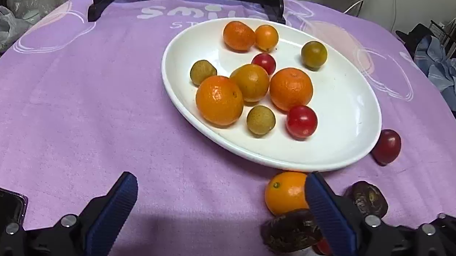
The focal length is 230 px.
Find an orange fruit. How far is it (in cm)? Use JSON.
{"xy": [218, 97], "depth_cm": 18.2}
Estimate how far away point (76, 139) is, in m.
0.172
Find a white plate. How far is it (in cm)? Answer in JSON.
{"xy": [344, 102], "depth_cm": 25.6}
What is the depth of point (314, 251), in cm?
13.9
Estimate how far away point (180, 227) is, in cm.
14.2
